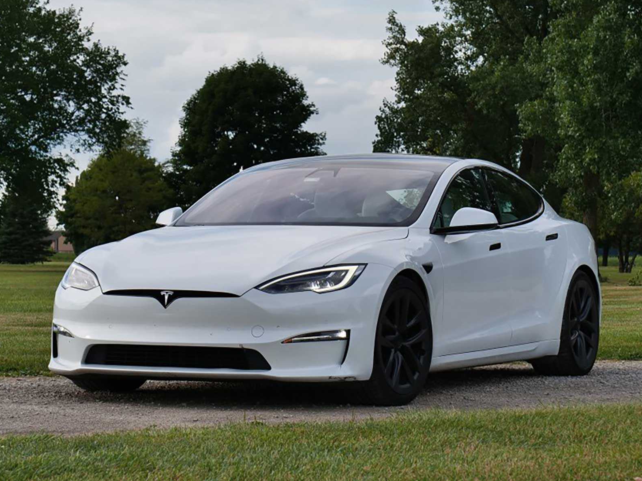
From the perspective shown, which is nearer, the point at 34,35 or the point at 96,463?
the point at 96,463

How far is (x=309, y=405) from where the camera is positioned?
23.4 ft

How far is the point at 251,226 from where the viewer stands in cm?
765

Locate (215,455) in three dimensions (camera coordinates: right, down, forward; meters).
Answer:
(-0.43, 0.88, 4.83)

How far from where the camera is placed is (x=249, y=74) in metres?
67.6

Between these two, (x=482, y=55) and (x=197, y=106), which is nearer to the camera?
(x=482, y=55)

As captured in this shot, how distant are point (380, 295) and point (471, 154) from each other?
45.1m

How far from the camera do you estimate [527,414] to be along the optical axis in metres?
6.22

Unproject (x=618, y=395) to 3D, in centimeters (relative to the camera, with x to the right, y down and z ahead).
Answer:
(202, 105, 798)

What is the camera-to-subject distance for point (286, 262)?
6.76 metres

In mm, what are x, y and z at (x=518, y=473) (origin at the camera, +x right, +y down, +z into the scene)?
(763, 899, 4525)

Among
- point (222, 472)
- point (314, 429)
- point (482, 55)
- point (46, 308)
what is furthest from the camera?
point (482, 55)

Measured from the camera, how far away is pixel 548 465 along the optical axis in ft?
15.3

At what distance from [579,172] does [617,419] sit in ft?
107

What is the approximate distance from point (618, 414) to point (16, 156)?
51.7 meters

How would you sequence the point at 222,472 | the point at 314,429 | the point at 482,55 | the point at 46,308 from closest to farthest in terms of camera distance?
the point at 222,472 < the point at 314,429 < the point at 46,308 < the point at 482,55

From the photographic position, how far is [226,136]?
66.1m

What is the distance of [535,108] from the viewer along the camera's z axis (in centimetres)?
4014

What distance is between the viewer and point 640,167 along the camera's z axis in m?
38.3

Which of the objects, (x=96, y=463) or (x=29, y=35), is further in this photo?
(x=29, y=35)

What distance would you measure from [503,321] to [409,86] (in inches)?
1697

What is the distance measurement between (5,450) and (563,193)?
50.5 m

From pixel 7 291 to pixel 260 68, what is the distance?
3974 cm
